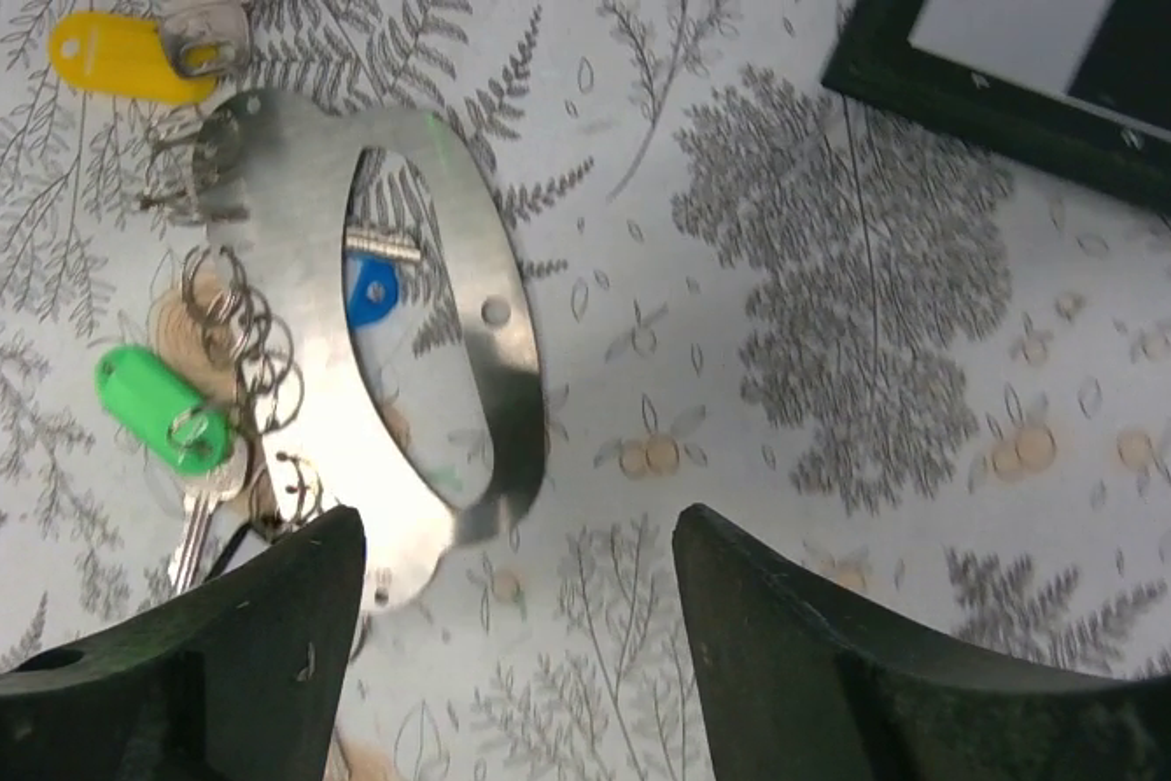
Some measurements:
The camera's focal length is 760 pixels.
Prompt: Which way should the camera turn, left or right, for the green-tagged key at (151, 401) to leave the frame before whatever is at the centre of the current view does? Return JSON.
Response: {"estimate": "right"}

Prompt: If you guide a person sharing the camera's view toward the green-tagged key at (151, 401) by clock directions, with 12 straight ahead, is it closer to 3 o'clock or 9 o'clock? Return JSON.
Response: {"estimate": "9 o'clock"}

